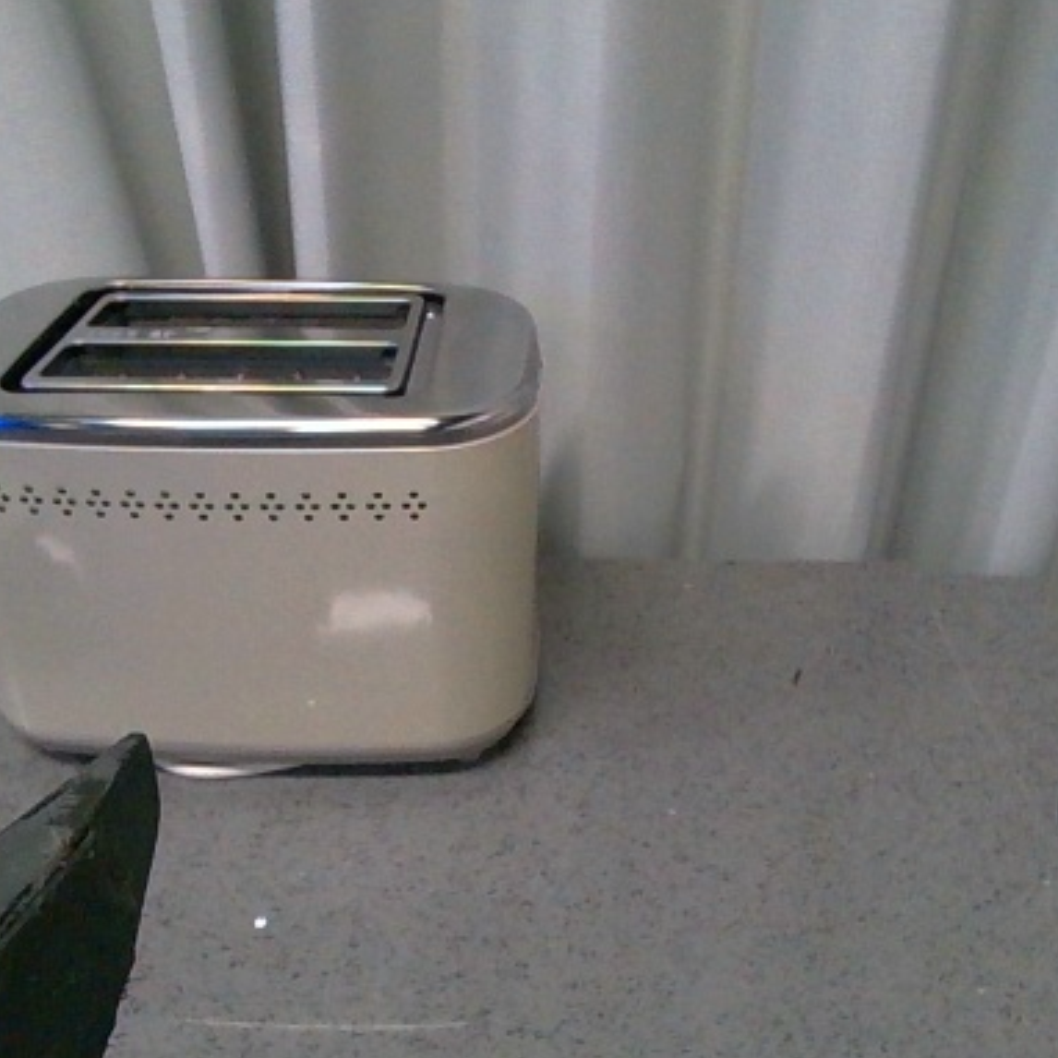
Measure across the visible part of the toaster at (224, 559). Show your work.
Physical span: about 22.1 cm
Edges: (224, 283), (224, 771)
Span in pixels = 771 - 283 = 488 px
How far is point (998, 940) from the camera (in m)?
0.418
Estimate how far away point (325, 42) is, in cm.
53.3
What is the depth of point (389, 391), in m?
0.421
